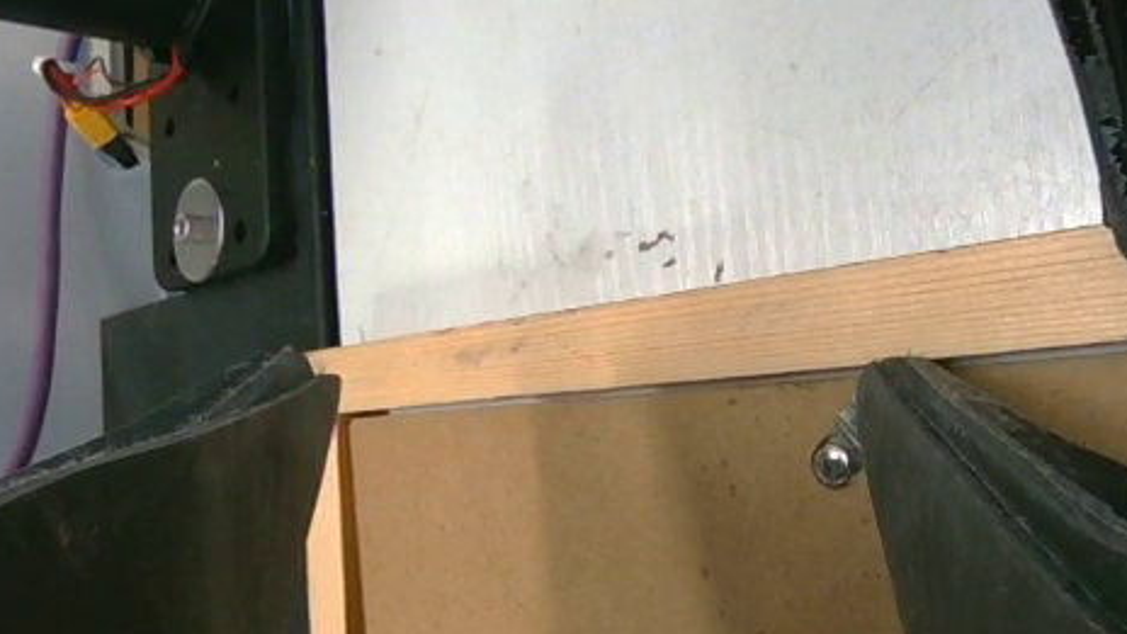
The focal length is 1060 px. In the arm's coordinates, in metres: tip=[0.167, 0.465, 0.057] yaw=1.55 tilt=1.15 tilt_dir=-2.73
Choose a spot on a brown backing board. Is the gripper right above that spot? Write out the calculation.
Brown backing board: at (630, 625)
Where the gripper would land: (743, 375)
Gap right in the image ~ -0.029 m
Gap up in the image ~ -0.047 m
Image right, in the arm's axes = (cos(yaw), sin(yaw)) = (cos(1.55), sin(1.55)) = (0.021, 1.000)
Image up, in the arm's axes = (-sin(yaw), cos(yaw)) = (-1.000, 0.021)
Move = gap right * image right + gap up * image up = -0.029 * (0.021, 1.000) + (-0.047) * (-1.000, 0.021) = (0.046, -0.030) m
Target = tip + move = (0.167, 0.465) + (0.046, -0.030) = (0.213, 0.435) m
Distance to move = sqrt(0.046**2 + (-0.030)**2) = 0.055 m
Lined up (within 0.02 m)? 0.055 >= 0.02, so no
